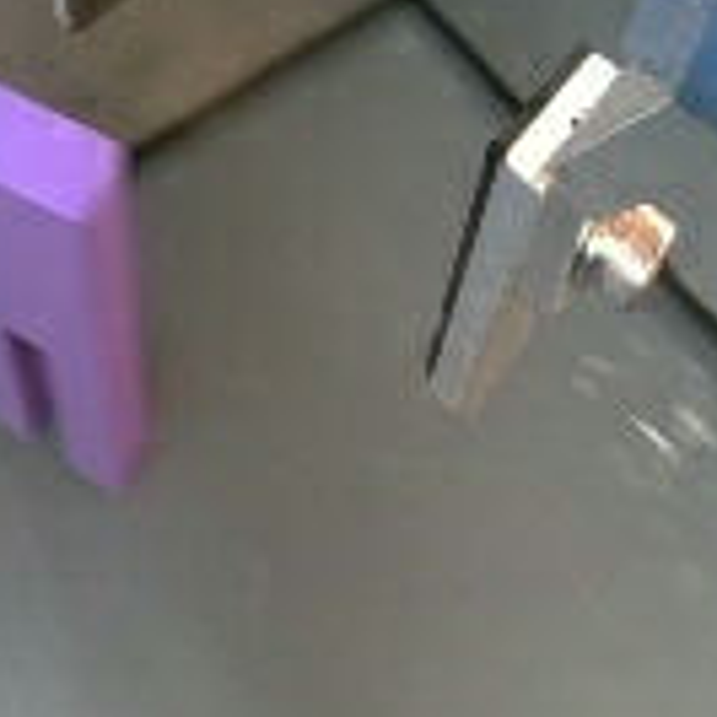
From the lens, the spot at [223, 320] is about 30 cm away.
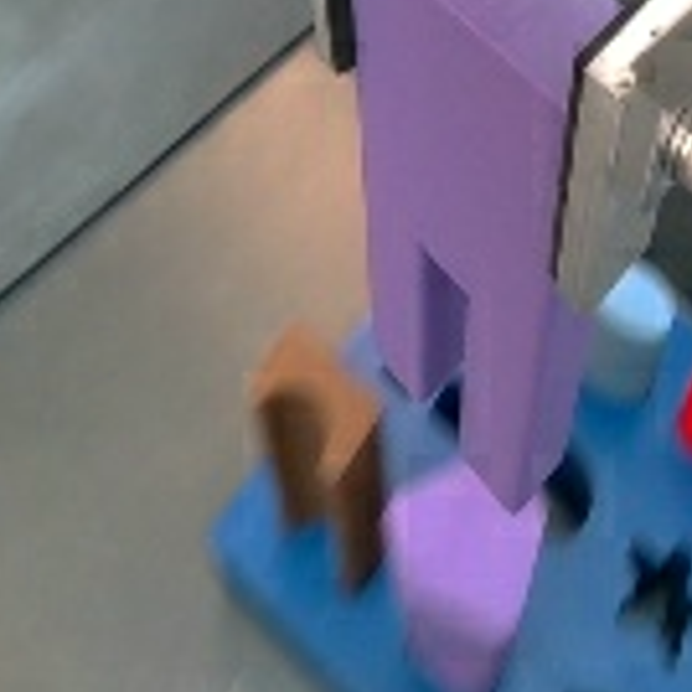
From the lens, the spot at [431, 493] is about 29 cm away.
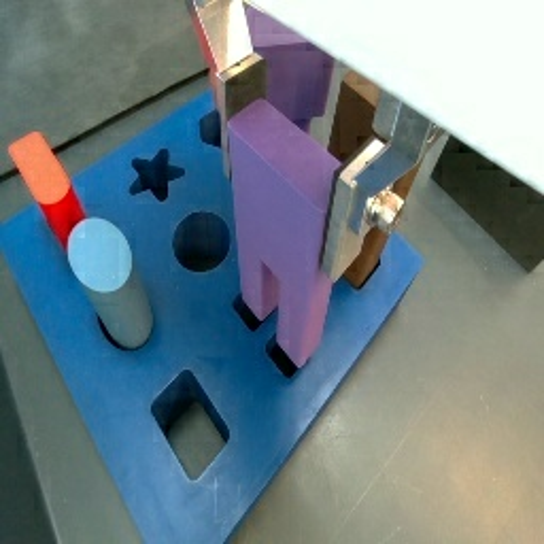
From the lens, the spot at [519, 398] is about 26 cm away.
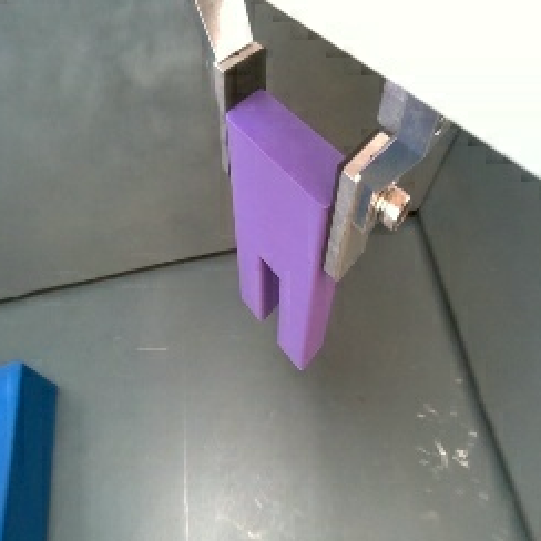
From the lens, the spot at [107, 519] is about 28 cm away.
